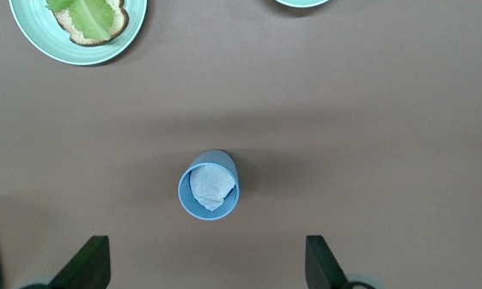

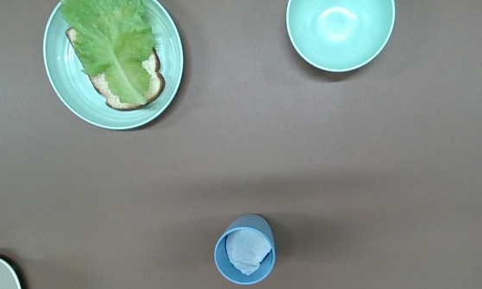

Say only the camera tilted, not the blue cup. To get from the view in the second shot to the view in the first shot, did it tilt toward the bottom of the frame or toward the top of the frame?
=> Toward the bottom of the frame.
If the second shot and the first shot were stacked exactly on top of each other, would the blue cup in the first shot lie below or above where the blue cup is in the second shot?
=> Above.
